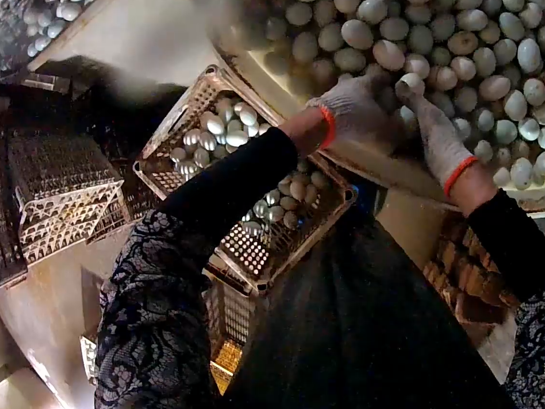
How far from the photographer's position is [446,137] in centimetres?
30.0

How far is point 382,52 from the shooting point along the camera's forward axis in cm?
35.5

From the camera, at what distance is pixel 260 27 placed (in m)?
0.37

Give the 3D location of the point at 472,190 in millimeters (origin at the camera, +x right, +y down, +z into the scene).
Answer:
(229, -21, 286)

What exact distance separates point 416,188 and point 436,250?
0.97m

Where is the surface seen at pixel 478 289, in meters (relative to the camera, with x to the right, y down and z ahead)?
(0.732, 0.303, 0.839)

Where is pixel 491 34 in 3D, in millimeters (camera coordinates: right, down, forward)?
(313, -278, 304)

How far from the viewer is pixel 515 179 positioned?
1.112ft

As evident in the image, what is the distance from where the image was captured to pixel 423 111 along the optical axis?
312 millimetres

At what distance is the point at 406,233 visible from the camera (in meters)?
1.21

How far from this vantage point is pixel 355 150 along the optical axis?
1.221ft

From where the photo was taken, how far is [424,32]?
33.9 cm

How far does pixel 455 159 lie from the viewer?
29.3 centimetres
